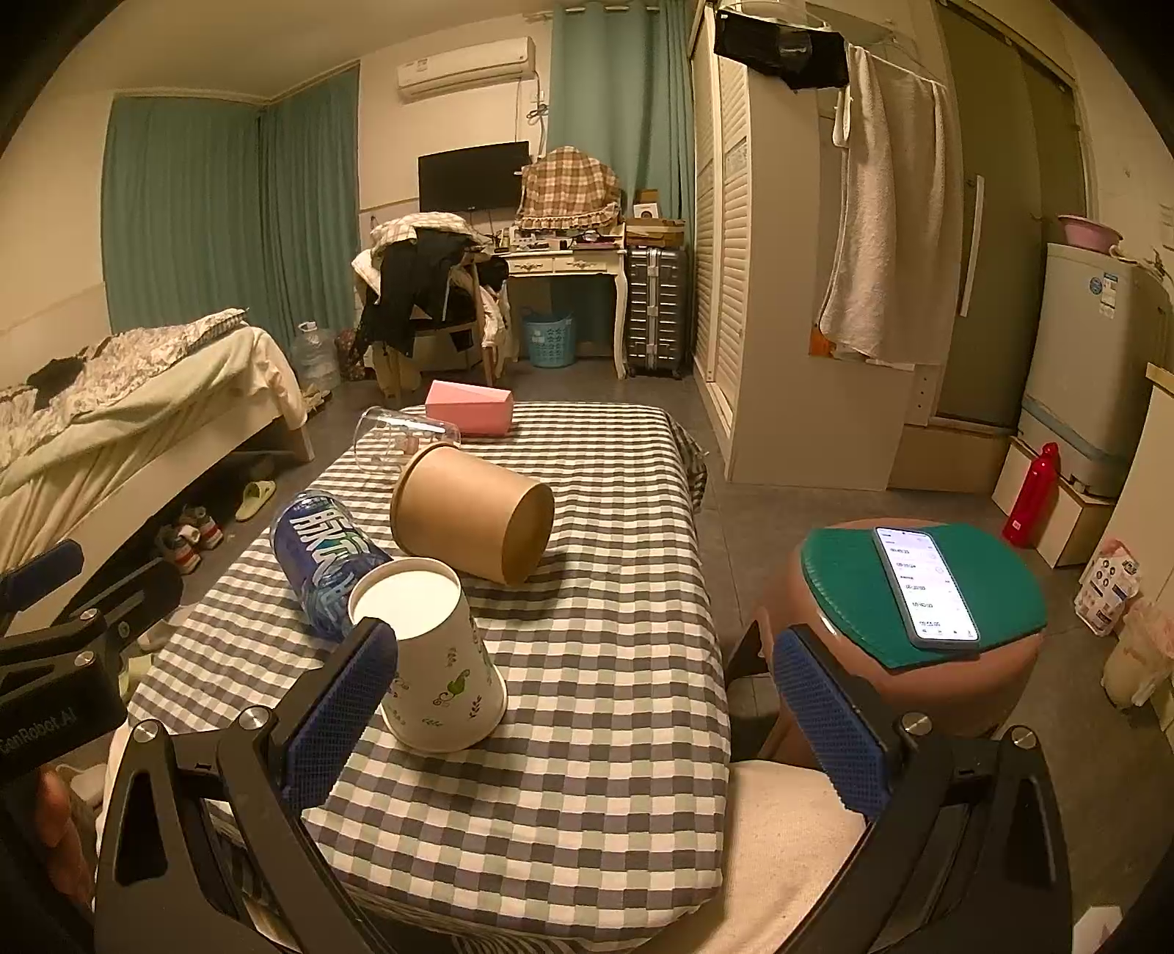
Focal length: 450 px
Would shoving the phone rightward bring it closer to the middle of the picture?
no
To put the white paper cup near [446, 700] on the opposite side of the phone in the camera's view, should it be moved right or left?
right
